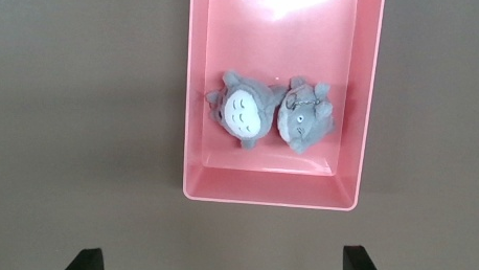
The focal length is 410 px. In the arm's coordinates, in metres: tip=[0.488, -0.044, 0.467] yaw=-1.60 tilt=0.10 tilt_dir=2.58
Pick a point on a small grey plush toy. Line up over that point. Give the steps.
Small grey plush toy: pixel (244, 107)
Where the gripper would land: (254, 90)
Error right in the picture ≈ -0.014 m
Error up in the picture ≈ -0.023 m
Picture right, in the arm's axes = (cos(yaw), sin(yaw)) = (cos(-1.60), sin(-1.60)) = (-0.029, -1.000)
Picture up, in the arm's axes = (-sin(yaw), cos(yaw)) = (1.000, -0.029)
Move = error right × picture right + error up × picture up = -0.014 × (-0.029, -1.000) + (-0.023) × (1.000, -0.029) = (-0.023, 0.015) m
New position = tip + move = (0.488, -0.044) + (-0.023, 0.015) = (0.465, -0.029) m
Distance to move = √((-0.023)² + 0.015²) = 0.027 m
Already lined up (within 0.02 m)? 0.027 ≥ 0.02, so no
